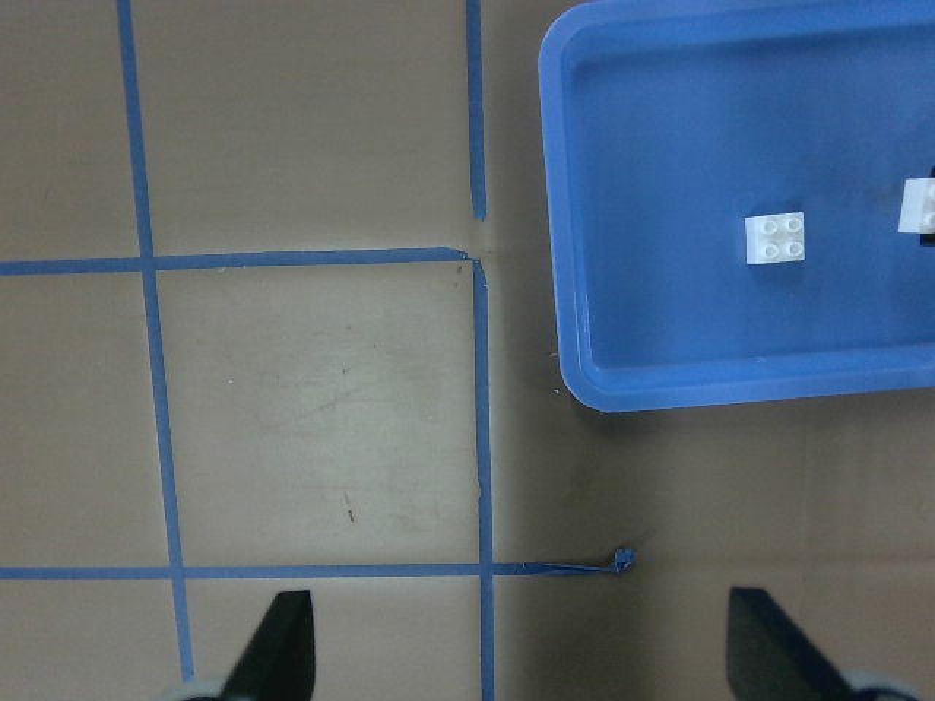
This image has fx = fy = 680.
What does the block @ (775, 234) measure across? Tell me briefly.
About 4 centimetres, judging by the image.

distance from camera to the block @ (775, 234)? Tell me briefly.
It's 45 centimetres away.

